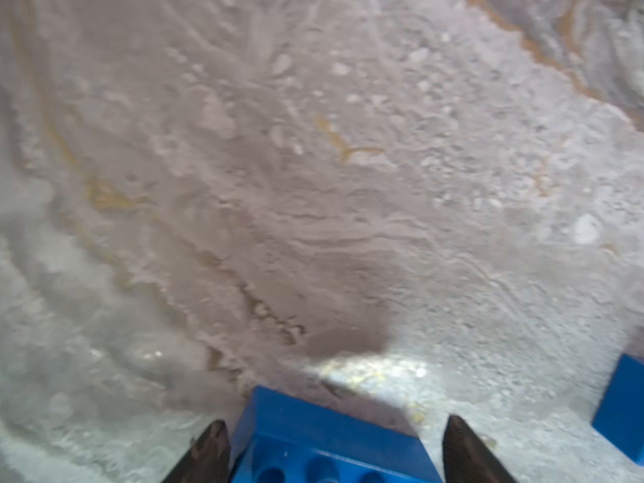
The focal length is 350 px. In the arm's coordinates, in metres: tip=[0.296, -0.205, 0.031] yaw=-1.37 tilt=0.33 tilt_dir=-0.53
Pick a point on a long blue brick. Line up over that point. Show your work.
Long blue brick: pixel (329, 474)
Spot straight below the gripper: (324, 388)
Error right in the picture ≈ -0.004 m
Error up in the picture ≈ -0.007 m
Picture right, in the arm's axes = (cos(yaw), sin(yaw)) = (cos(-1.37), sin(-1.37)) = (0.199, -0.980)
Picture up, in the arm's axes = (-sin(yaw), cos(yaw)) = (0.980, 0.199)
Move = error right * picture right + error up * picture up = -0.004 * (0.199, -0.980) + (-0.007) * (0.980, 0.199) = (-0.008, 0.003) m
New position = tip + move = (0.296, -0.205) + (-0.008, 0.003) = (0.288, -0.202) m
Distance to move = sqrt((-0.008)^2 + 0.003^2) = 0.009 m
Already lined up (within 0.02 m)? 0.009 < 0.02, so yes
